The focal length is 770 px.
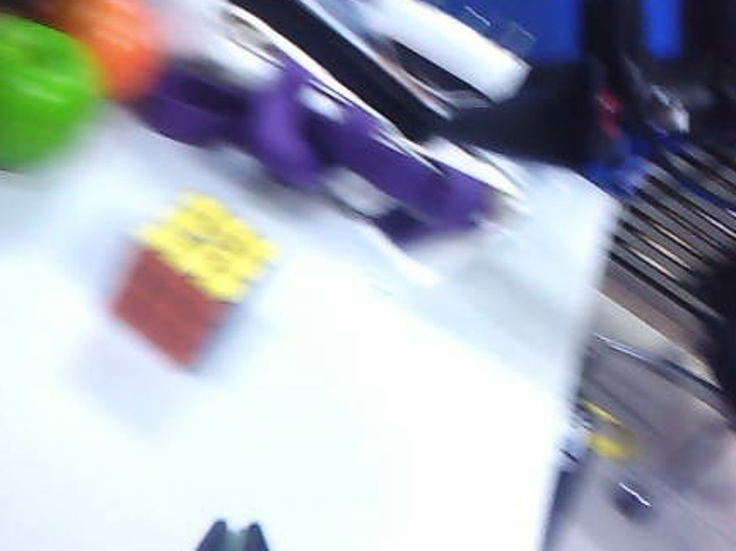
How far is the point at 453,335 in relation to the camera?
516 millimetres

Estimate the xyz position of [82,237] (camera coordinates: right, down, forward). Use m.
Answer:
(-0.154, -0.020, 0.408)

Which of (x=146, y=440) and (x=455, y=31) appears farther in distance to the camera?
(x=455, y=31)

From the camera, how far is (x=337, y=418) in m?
0.417

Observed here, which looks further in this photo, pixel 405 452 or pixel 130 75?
pixel 130 75

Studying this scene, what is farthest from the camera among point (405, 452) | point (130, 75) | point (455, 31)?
point (455, 31)

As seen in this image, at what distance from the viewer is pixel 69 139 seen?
0.421 metres

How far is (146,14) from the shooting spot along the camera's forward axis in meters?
0.472

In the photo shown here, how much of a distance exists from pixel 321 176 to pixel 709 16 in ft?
0.811

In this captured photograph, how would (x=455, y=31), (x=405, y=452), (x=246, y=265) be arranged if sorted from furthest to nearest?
(x=455, y=31), (x=405, y=452), (x=246, y=265)

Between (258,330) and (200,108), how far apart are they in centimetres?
16.7

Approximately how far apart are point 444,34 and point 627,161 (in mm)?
260

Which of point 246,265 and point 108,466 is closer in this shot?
point 108,466

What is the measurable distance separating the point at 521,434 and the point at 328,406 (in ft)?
0.434

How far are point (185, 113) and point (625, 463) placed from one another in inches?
52.42

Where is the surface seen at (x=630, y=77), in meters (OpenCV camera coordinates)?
(0.133, -0.101, 0.400)

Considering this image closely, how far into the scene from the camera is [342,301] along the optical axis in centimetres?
48.3

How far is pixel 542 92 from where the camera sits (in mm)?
413

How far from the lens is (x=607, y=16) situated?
16.04 inches

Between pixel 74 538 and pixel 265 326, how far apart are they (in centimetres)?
16.0

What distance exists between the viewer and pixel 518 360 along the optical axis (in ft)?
1.747

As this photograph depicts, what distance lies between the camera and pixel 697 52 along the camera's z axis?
1.445 feet

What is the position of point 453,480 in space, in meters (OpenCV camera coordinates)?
(0.045, 0.110, 0.430)
